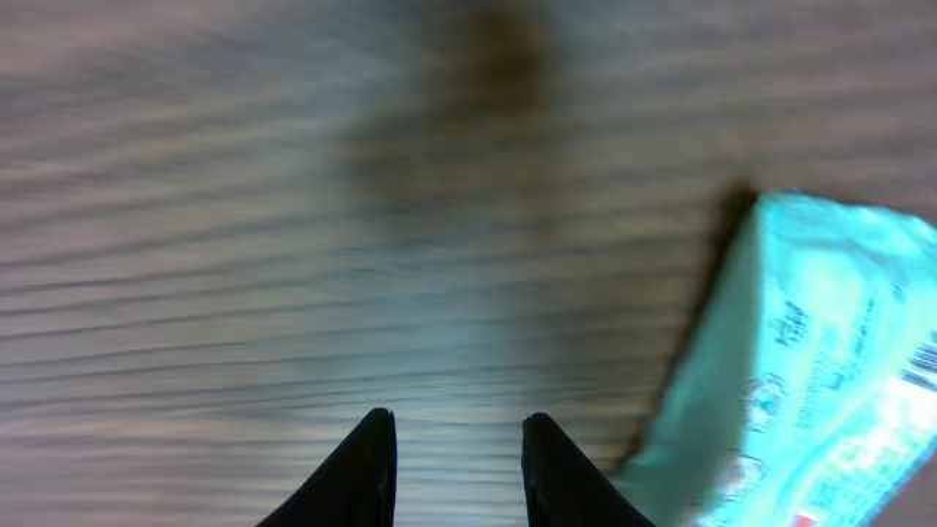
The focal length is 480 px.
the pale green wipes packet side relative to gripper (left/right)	Right
